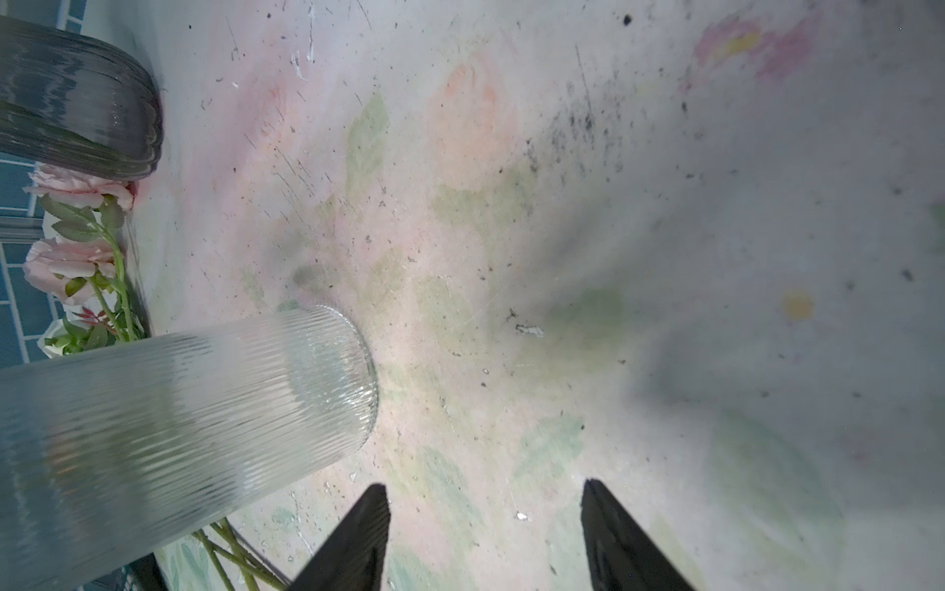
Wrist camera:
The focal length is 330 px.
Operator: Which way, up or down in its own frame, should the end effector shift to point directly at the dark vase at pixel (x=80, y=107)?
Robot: up
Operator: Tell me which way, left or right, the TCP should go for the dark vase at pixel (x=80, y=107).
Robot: left
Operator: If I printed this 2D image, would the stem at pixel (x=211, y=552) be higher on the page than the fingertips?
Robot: no
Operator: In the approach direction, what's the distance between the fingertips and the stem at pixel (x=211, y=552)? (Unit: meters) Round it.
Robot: 0.11 m
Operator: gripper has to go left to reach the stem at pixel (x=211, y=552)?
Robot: yes
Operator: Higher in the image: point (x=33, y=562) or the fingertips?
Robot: the fingertips
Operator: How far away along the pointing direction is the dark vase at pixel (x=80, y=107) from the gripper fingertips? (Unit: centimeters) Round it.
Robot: 24 cm
